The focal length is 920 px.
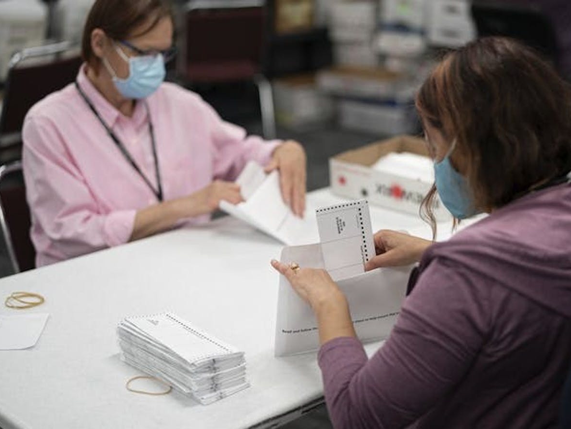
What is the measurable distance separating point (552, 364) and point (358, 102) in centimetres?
433

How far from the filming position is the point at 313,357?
61.5 inches

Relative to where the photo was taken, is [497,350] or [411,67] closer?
[497,350]

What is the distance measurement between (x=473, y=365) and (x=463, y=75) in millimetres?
386

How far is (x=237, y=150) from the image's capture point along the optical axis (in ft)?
8.18

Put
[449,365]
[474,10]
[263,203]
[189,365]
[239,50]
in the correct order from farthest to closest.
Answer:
1. [239,50]
2. [474,10]
3. [263,203]
4. [189,365]
5. [449,365]

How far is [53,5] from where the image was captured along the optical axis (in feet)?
15.3

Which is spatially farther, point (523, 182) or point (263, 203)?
point (263, 203)

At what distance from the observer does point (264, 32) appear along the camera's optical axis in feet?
15.3

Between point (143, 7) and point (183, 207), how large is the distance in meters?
0.48

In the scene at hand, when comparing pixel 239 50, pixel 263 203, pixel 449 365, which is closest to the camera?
pixel 449 365

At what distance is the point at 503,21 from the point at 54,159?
7.24 feet

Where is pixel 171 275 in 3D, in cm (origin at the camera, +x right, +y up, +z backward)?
(-24, -13, -191)

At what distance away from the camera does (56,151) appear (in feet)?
6.99

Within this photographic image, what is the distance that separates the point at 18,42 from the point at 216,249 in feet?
8.68

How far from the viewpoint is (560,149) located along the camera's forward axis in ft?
4.06

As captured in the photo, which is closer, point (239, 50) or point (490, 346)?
point (490, 346)

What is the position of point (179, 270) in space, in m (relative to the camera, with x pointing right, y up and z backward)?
(-0.22, -0.12, -1.94)

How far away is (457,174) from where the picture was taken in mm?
1295

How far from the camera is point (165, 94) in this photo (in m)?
2.39

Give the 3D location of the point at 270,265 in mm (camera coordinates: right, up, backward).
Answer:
(-31, -109, -1961)

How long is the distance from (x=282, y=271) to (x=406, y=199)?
31.3 inches

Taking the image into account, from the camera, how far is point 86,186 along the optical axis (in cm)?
215
